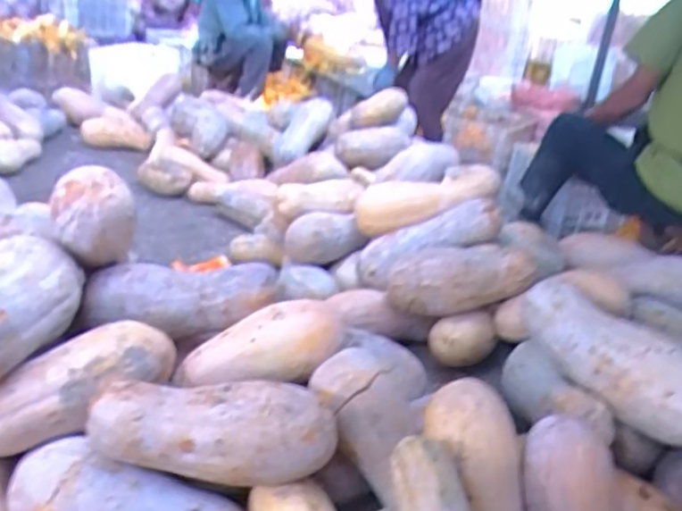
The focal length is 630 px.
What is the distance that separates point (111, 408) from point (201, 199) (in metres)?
1.390

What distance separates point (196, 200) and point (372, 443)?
140.5cm

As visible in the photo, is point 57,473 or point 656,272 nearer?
point 57,473

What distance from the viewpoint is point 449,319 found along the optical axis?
59.71 inches

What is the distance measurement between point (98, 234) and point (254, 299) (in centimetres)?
31.5

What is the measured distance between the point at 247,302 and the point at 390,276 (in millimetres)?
492

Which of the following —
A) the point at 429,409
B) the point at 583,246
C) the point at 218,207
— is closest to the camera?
the point at 429,409

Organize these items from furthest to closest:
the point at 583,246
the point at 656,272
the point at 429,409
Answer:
1. the point at 583,246
2. the point at 656,272
3. the point at 429,409

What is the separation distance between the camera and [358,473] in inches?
44.13

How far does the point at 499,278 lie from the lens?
1472 millimetres

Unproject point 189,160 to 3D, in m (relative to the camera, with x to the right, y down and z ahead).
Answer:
(-0.575, -0.361, 2.412)

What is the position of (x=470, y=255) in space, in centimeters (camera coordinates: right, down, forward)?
(32.6, -0.1, 159.0)

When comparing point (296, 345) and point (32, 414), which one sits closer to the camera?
point (32, 414)

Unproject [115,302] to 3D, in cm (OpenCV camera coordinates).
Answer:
(-43.0, 8.9, 121.0)

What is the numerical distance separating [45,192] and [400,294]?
4.708 feet

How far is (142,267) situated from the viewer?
1.247m

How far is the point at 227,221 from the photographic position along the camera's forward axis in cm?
213.9

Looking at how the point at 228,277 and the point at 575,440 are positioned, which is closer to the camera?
the point at 575,440

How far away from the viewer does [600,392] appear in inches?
45.70

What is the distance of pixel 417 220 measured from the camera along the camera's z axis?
1714 mm

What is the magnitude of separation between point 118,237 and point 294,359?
0.415 meters

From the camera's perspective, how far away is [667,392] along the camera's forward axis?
106.5 centimetres

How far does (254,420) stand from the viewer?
3.007ft
